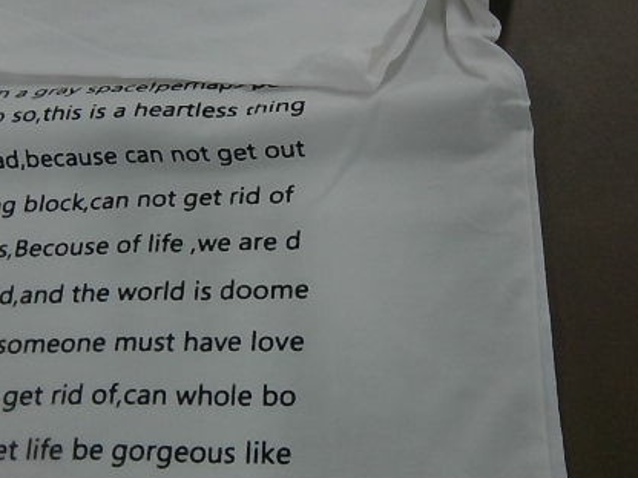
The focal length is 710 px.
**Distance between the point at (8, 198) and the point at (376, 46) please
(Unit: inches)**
They're about 7.6 in apart.

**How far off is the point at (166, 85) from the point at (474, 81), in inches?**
My estimate is 6.0 in.

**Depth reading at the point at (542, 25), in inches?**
Depth: 13.3 in.

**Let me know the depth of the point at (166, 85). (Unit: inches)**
14.1 in.

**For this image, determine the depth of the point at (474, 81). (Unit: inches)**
Maybe 12.7 in.

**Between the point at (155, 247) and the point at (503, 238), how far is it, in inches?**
Straight line: 6.2 in.

